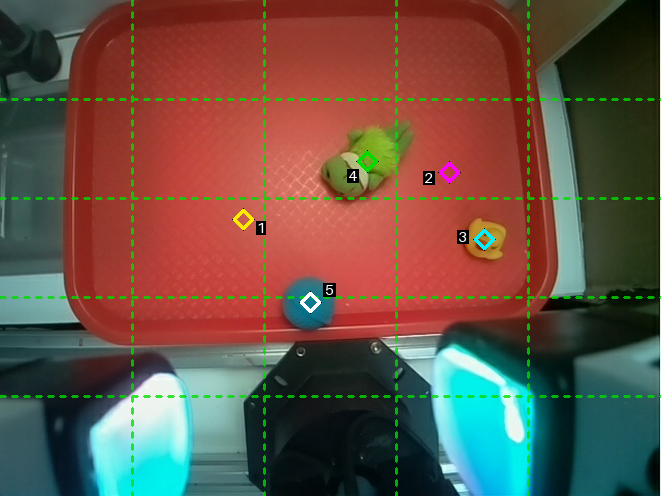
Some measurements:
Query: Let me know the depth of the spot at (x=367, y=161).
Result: roughly 26.7 centimetres
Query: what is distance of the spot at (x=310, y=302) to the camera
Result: roughly 25.5 centimetres
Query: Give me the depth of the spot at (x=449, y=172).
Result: roughly 29.2 centimetres
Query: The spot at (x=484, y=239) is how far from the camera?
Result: roughly 27.5 centimetres
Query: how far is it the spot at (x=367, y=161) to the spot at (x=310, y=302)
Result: roughly 11.8 centimetres
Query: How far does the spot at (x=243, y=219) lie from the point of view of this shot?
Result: roughly 28.3 centimetres
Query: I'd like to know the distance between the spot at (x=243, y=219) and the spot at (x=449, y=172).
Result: roughly 18.1 centimetres
